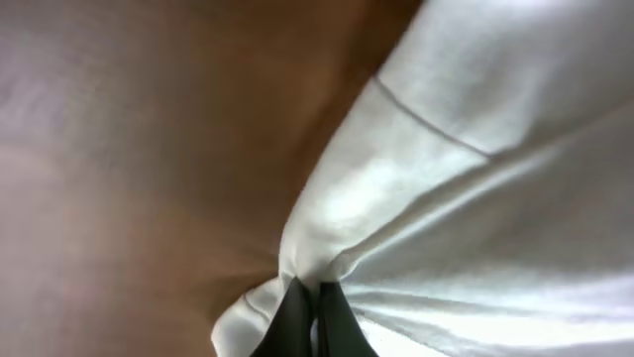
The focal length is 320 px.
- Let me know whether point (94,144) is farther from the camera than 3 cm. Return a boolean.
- true
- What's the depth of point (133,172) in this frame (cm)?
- approx. 7.6 cm
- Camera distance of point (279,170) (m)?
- approx. 0.079 m
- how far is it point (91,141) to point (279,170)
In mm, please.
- approx. 43 mm
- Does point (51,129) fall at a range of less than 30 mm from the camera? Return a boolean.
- false
